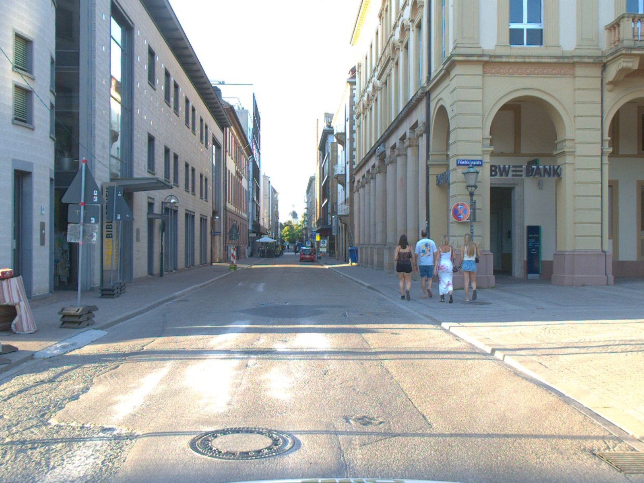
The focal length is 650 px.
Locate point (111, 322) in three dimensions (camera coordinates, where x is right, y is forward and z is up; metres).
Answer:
(-4.16, 12.82, -1.52)

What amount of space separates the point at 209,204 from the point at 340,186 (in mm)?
25052

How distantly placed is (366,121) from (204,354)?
128 feet

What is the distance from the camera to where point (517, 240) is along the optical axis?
82.8ft

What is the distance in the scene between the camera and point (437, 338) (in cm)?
1024

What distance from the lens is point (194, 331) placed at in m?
11.1

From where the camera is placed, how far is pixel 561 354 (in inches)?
336

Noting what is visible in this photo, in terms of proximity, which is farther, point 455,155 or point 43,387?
point 455,155

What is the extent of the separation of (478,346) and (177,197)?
27.1 meters

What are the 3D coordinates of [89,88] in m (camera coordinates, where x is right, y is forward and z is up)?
(-7.29, 20.28, 4.55)

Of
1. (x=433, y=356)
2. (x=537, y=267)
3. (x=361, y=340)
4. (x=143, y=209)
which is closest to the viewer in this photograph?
(x=433, y=356)

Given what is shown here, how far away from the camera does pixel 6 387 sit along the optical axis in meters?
7.14

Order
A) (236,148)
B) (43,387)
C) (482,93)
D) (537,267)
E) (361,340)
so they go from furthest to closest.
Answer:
(236,148)
(537,267)
(482,93)
(361,340)
(43,387)

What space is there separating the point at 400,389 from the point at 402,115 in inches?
925

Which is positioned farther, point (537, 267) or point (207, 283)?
point (207, 283)

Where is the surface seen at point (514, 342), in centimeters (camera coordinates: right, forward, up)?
(282, 955, -142)

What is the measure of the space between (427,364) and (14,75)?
1271 centimetres

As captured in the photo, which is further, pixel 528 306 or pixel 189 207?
pixel 189 207

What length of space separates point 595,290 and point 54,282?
608 inches

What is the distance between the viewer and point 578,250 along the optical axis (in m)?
21.0

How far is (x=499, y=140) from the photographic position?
2530cm

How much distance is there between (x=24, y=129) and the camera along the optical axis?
52.5ft

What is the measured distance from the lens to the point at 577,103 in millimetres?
21094
